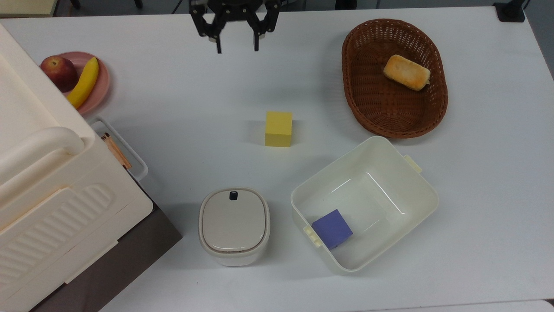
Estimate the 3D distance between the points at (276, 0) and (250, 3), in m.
0.040
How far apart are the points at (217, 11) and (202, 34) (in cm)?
5.2
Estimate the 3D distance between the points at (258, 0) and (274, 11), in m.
0.032
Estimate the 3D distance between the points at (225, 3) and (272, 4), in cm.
8.0
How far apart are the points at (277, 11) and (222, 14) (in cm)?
8.5
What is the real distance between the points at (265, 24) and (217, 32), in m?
0.079
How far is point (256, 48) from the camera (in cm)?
66.7
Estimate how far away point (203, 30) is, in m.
0.614
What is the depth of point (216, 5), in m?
0.575
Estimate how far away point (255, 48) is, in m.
0.667
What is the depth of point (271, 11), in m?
0.598
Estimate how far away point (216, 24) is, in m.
0.602
